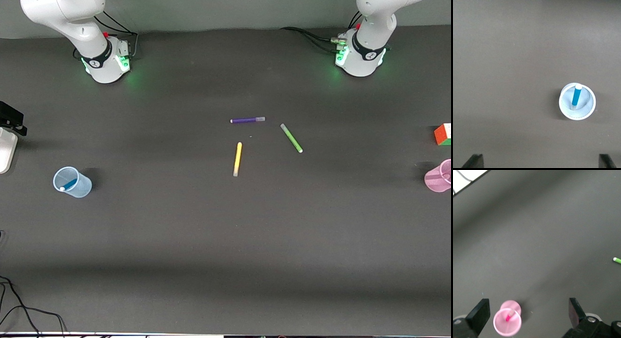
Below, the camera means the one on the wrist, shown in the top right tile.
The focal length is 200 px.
(1) Tell me the distance from the camera to the marker located at [576, 96]. (Unit: mm)
Solution: About 492 mm.
(2) distance from camera to the surface at [579, 105]? (Unit: mm)
Solution: About 561 mm.
(3) does the surface at [559, 23] sit further than 300 mm away from the lens
Solution: Yes.
(4) What's the depth to the surface at [514, 16]? (Unit: mm)
Solution: About 571 mm.
